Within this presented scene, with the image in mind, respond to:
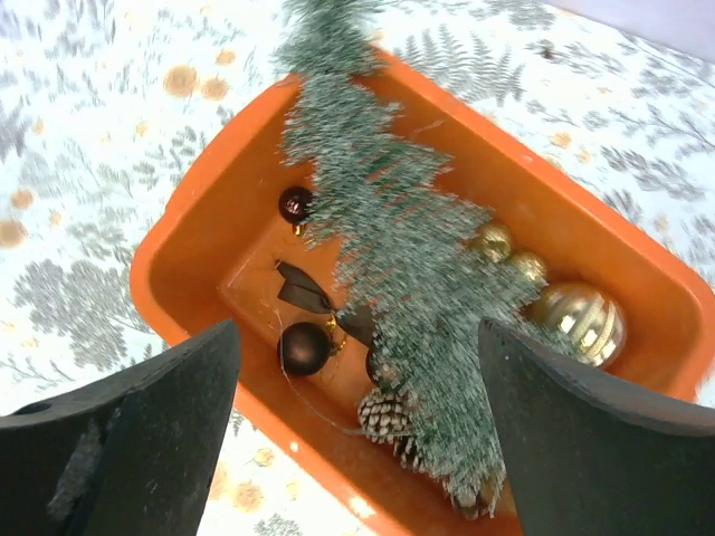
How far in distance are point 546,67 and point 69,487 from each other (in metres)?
0.519

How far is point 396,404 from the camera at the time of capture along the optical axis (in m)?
0.366

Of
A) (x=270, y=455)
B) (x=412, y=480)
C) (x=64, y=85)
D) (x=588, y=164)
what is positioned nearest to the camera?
(x=412, y=480)

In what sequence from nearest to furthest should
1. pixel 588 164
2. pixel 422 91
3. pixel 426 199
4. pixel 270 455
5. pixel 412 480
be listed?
pixel 426 199 → pixel 422 91 → pixel 412 480 → pixel 270 455 → pixel 588 164

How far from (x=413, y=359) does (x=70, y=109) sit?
460mm

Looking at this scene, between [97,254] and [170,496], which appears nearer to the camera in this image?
[170,496]

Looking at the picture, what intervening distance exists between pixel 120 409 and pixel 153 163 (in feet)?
1.459

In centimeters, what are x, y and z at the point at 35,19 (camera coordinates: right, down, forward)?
(-37.2, -28.9, 49.4)

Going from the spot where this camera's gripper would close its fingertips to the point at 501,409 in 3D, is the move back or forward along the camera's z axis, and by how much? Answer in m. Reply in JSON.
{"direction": "back", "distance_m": 0.023}

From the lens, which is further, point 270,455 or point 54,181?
point 54,181

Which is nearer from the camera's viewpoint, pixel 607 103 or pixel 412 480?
pixel 412 480

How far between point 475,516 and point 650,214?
12.86 inches

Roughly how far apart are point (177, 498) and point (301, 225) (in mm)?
336

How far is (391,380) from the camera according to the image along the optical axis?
0.369 meters

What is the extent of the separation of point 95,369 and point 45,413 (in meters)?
0.424

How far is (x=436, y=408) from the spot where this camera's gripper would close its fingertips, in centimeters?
18.0

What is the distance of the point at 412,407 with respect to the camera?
1.047ft

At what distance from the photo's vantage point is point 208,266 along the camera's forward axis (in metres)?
0.394

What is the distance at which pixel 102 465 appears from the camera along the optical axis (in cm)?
7.1

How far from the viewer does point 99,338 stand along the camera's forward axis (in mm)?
433

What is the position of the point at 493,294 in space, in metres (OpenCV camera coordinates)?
(0.090, 0.015, 0.300)

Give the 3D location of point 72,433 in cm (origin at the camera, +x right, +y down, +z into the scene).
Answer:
(-4.3, 2.4, 6.3)

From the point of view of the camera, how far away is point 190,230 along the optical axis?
13.74 inches

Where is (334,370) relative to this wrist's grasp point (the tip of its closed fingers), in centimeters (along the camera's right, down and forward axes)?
(-2.4, 7.1, 25.9)

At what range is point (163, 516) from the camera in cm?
9.2

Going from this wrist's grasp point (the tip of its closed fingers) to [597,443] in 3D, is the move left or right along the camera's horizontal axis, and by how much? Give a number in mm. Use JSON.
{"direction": "right", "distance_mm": 42}

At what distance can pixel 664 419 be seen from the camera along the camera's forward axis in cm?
6.4
